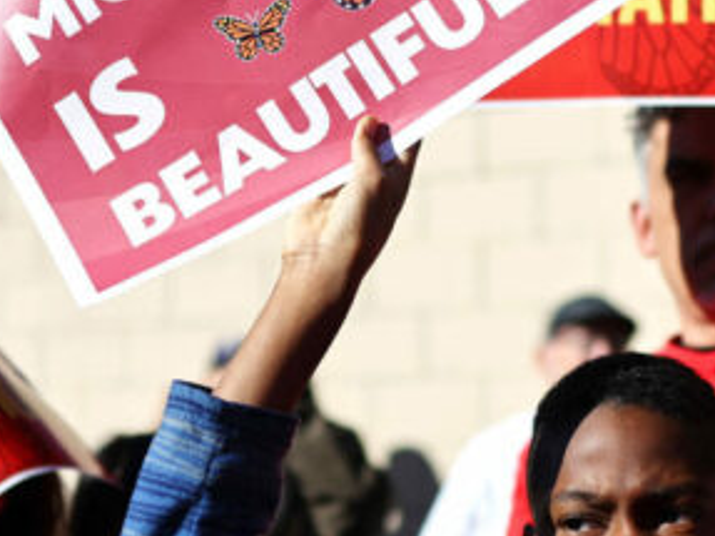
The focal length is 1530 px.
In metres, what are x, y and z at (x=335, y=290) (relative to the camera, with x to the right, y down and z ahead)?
(-0.02, 0.02, 1.34)

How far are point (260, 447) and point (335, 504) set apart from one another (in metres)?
3.70

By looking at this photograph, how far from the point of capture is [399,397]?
18.4 ft

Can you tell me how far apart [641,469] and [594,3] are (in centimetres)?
49

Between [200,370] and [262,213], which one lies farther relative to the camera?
[200,370]

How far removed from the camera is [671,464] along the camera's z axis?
56.9 inches

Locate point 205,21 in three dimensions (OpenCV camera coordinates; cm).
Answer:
(-16, -26, 165)

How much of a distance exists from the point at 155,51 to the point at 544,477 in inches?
23.9

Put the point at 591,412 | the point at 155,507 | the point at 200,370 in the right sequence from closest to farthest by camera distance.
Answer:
the point at 155,507, the point at 591,412, the point at 200,370

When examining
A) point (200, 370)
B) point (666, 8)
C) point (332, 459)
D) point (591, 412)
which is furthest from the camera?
point (200, 370)

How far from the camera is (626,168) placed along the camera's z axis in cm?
512

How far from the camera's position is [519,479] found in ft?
7.62

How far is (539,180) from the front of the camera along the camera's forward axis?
5.34m

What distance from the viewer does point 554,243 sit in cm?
526

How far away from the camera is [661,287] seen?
16.4 feet

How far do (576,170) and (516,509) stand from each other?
3291 mm

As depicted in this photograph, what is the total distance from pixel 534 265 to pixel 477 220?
30 cm

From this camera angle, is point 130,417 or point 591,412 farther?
point 130,417

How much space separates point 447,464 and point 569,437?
398 cm

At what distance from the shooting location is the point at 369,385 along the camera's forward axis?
5.68 metres

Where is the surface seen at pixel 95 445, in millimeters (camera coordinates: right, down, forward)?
(-1111, 752, 6497)

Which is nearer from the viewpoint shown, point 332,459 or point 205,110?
point 205,110

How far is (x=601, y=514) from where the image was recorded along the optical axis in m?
1.44
